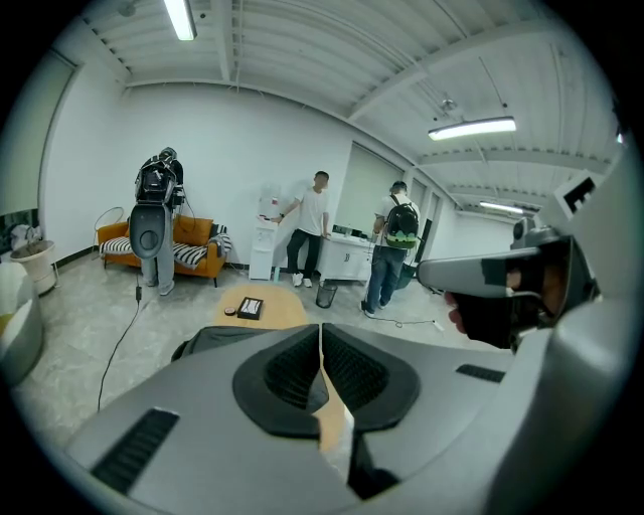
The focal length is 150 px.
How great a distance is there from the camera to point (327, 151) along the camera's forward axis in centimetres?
201.8

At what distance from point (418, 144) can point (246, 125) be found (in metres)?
2.831

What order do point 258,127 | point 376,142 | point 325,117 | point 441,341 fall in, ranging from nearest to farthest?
1. point 441,341
2. point 258,127
3. point 325,117
4. point 376,142

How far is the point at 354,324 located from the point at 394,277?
0.718 meters

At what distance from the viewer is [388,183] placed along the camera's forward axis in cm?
274.8

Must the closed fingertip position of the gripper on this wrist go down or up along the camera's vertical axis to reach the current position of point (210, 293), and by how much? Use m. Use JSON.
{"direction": "down", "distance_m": 0.350}

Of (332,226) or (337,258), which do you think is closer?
(337,258)

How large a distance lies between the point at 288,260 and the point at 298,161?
140.3 centimetres

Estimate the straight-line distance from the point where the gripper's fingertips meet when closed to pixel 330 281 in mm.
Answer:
2313

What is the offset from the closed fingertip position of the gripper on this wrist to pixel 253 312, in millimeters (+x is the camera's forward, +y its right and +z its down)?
(583, -335, 234)

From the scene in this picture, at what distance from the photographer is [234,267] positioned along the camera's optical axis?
2024 millimetres

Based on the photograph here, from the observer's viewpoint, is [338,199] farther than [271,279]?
Yes

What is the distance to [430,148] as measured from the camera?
206.1cm

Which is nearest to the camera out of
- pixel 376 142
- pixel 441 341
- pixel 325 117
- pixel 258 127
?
pixel 441 341

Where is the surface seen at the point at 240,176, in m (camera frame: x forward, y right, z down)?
(1.716, -1.010, -1.014)

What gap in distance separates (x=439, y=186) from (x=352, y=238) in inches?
121.81

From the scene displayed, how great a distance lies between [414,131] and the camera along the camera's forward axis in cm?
180.8

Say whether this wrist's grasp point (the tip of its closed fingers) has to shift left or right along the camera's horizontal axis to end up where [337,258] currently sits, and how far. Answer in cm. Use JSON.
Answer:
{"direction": "right", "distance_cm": 25.0}

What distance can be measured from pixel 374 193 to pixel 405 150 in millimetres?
1084

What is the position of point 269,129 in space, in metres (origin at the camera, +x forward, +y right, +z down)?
(1.643, -0.669, -1.687)

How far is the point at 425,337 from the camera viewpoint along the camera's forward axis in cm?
141.3

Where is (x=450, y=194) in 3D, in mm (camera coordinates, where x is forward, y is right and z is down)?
(3216, 3568, -1637)

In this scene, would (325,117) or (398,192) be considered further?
(325,117)

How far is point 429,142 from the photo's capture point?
6.300ft

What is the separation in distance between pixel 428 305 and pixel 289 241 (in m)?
2.598

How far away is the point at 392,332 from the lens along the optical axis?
1446mm

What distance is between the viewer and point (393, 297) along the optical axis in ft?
7.683
